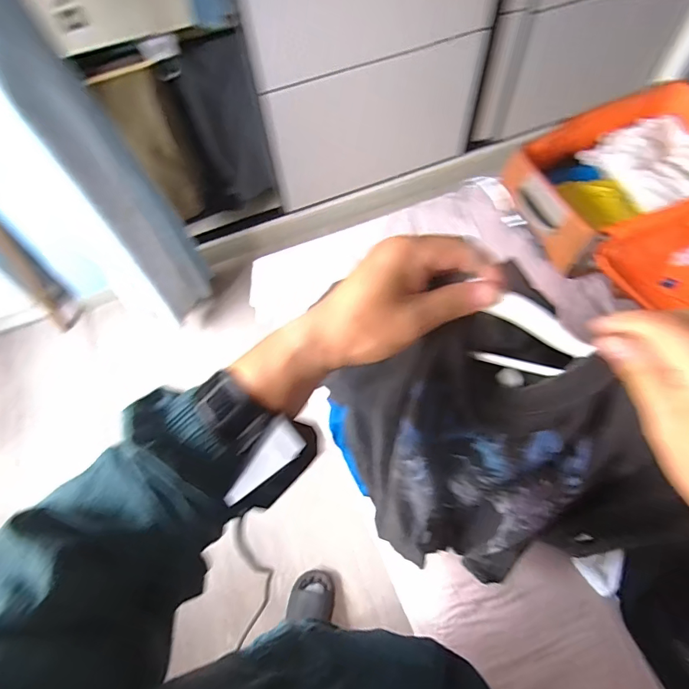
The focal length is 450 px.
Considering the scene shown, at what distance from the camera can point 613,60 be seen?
1820 millimetres

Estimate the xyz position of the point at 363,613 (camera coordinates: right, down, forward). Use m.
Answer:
(0.054, 0.751, 1.264)

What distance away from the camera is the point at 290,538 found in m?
1.345

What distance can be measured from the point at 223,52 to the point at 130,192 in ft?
1.726

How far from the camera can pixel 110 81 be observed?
4.091 ft

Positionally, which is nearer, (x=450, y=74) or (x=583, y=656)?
(x=583, y=656)

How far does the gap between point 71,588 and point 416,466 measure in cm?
35.5

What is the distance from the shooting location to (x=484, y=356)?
0.352m

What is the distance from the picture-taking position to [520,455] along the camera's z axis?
41.0cm

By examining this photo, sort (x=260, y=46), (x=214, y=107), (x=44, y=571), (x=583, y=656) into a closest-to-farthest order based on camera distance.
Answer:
(x=44, y=571) < (x=583, y=656) < (x=260, y=46) < (x=214, y=107)

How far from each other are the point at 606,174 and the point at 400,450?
125.2cm

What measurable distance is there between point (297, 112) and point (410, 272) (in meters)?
1.426

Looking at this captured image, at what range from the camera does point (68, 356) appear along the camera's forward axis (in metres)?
1.807

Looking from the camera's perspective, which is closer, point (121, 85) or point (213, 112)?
point (121, 85)

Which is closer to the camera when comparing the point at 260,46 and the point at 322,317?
the point at 322,317

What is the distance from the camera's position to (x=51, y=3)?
106.4 centimetres

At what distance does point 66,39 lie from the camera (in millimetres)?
1110

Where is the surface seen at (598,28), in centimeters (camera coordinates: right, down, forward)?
(95.1, -118.3, 169.2)

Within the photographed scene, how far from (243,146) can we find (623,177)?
1258 mm

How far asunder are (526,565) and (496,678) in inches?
8.35

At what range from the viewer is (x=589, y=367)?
0.298 metres

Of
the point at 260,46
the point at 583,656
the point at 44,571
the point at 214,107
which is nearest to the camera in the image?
the point at 44,571

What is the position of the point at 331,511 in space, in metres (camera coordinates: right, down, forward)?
(-0.040, 0.502, 1.363)
